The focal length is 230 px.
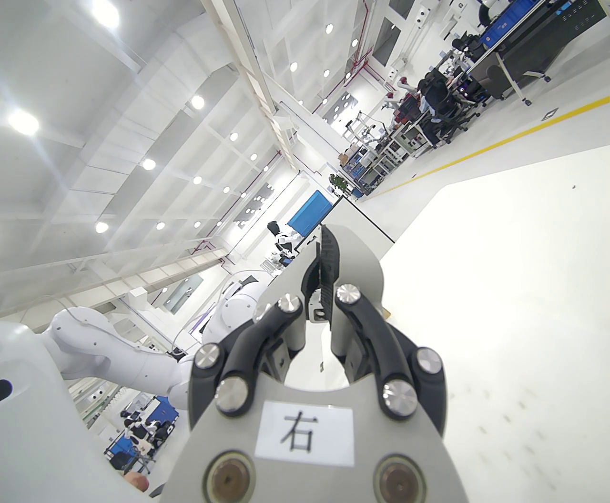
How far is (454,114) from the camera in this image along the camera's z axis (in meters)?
3.868

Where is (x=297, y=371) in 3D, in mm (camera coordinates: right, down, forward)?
(-44, 1413, 2348)

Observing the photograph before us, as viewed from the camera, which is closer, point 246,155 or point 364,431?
point 364,431

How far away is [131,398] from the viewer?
4.600 meters

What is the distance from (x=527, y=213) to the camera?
31.4 cm

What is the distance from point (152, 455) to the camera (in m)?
3.826

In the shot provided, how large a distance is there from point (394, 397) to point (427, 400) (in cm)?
1.5

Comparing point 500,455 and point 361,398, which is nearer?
point 361,398

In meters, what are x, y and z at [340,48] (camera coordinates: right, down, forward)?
(1.005, -4.957, 5.762)

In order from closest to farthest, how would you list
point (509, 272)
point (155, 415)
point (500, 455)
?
point (500, 455)
point (509, 272)
point (155, 415)

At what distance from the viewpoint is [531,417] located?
0.524 feet

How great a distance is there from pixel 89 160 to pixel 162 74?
1.717m

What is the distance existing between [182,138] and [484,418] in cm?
551.8

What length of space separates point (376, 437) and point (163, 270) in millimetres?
7363

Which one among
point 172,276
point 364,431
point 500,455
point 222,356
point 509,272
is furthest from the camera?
point 172,276

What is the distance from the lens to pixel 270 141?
22.261 feet

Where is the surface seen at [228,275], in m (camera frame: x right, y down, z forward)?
(-2.304, 1.162, 7.119)

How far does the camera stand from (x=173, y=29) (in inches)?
121.64

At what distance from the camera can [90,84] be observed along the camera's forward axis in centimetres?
276.2

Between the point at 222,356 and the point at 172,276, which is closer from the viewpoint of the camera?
the point at 222,356

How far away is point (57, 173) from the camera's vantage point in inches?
125.88

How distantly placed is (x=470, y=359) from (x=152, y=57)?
457.9 cm

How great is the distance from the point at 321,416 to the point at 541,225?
0.386m
